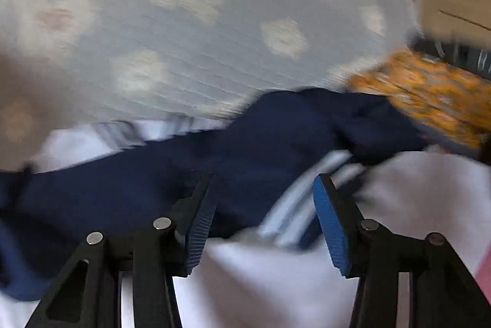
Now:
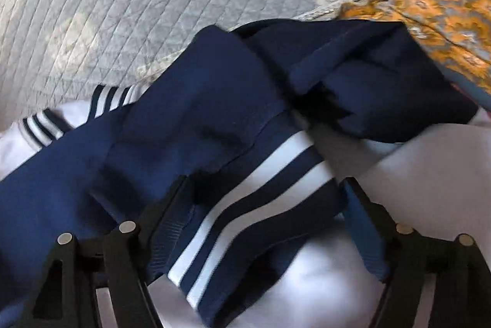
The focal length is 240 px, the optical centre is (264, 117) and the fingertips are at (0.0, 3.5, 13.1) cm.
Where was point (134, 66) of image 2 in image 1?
[196, 103]
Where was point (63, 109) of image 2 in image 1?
[141, 123]
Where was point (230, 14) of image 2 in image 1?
[268, 76]
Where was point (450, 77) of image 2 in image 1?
[425, 131]
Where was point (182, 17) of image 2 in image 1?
[233, 72]
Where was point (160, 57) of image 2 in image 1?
[218, 101]
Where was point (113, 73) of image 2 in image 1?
[178, 105]
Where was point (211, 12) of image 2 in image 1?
[254, 72]
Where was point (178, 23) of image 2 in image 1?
[231, 77]
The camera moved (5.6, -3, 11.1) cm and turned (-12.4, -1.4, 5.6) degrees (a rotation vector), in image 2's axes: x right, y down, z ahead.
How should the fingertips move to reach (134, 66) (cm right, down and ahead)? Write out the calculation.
In image 1: (196, 103)
Lens distortion: too large to triangulate
Depth ~ 27.1 cm
Right of the camera ~ -16.8 cm
Down from the camera ~ -6.6 cm
From the fingertips = (right, down, depth) - fingertips = (-16.8, -6.6, 27.1) - (0.0, 3.5, 13.1) = (-16.8, -10.1, 14.0) cm
Between the fingers? no
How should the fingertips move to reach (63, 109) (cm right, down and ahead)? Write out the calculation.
In image 1: (141, 123)
Lens distortion: too large to triangulate
Depth ~ 19.7 cm
Right of the camera ~ -22.5 cm
Down from the camera ~ -0.9 cm
From the fingertips = (right, down, depth) - fingertips = (-22.5, -0.9, 19.7) - (0.0, 3.5, 13.1) = (-22.5, -4.4, 6.6) cm
Between the fingers? no
